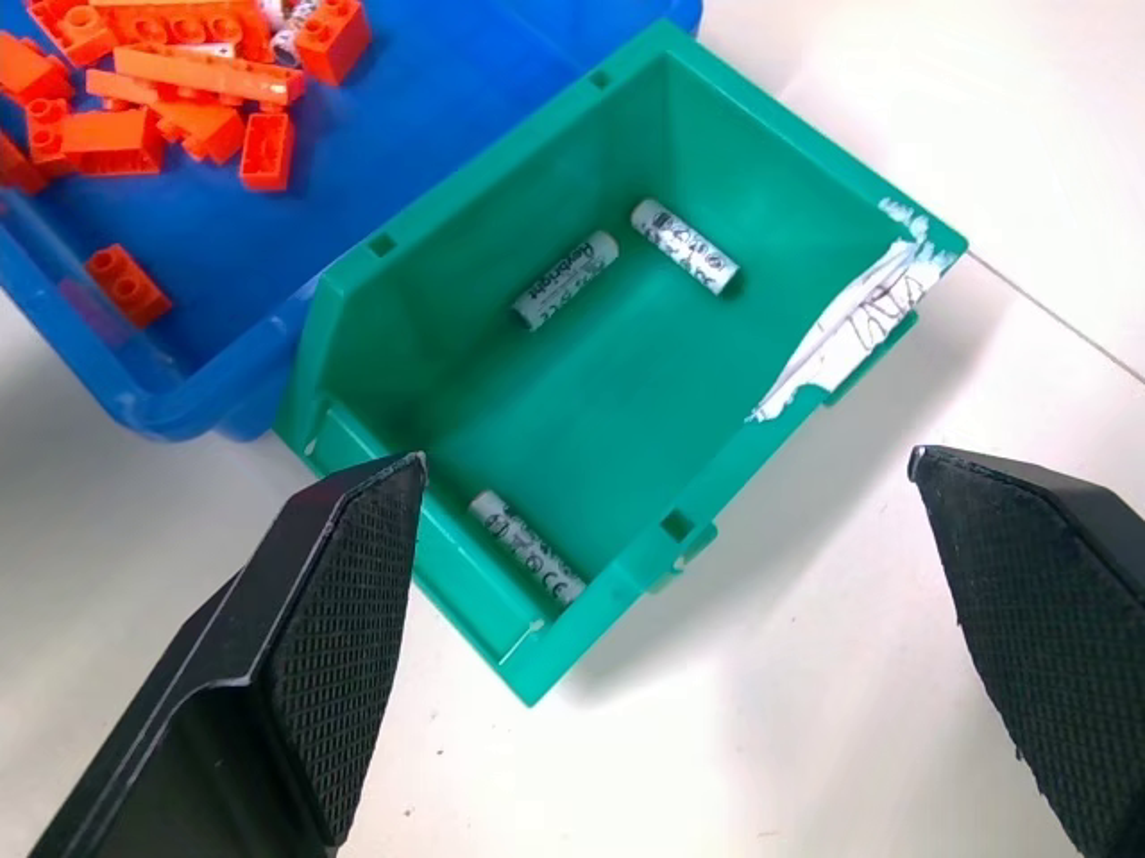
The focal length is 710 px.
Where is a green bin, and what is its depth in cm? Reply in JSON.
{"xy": [449, 342], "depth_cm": 23.9}
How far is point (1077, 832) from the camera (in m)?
0.069
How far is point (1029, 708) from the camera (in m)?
0.077
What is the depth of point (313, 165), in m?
0.285
